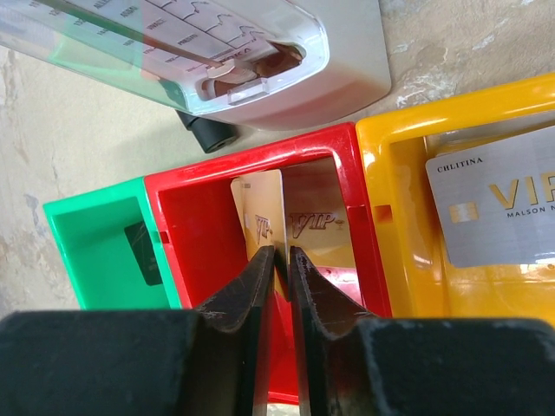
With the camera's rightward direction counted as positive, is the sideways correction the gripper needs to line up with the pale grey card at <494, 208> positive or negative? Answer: positive
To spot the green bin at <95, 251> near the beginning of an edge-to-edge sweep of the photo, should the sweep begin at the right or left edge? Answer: left
